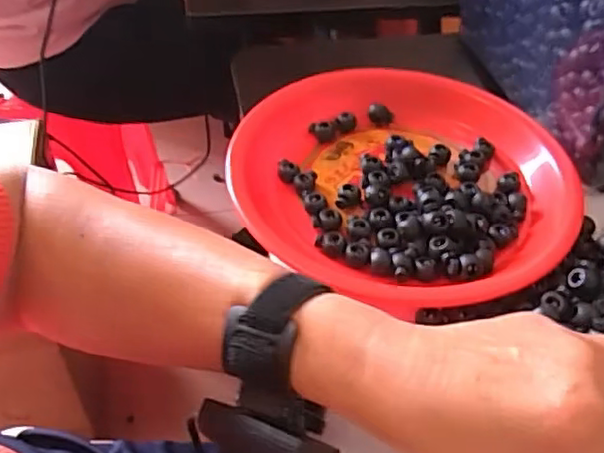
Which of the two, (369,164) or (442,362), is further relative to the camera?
(369,164)

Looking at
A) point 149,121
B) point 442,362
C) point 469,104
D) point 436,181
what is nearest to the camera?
point 442,362

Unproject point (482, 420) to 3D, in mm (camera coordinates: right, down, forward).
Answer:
(70, 75, 250)

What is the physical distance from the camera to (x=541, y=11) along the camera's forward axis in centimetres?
45.5

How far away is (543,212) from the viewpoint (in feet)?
1.42

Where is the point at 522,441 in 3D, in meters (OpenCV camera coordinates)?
(0.084, 0.082, 0.244)

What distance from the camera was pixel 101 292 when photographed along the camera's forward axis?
331 millimetres

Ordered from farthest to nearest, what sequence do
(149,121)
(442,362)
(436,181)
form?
(149,121)
(436,181)
(442,362)

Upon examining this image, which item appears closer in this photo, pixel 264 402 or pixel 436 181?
pixel 264 402

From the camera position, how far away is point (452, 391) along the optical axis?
0.26 meters

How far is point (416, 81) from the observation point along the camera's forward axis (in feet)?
1.67

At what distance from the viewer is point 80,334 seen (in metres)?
0.35

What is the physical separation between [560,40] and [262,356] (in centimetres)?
31.3

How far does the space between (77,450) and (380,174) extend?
0.31 meters

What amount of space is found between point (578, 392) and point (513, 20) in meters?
0.35

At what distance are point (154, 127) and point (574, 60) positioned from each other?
0.74 m

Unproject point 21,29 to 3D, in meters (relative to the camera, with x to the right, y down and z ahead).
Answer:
(-0.369, -0.259, 0.848)

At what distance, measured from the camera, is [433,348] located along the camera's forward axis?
27.6cm

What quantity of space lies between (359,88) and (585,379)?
1.032ft

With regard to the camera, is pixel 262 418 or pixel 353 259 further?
pixel 353 259

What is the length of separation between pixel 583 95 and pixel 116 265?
318 mm

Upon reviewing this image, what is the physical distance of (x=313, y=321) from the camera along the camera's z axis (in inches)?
11.13

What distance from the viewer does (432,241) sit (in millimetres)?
389
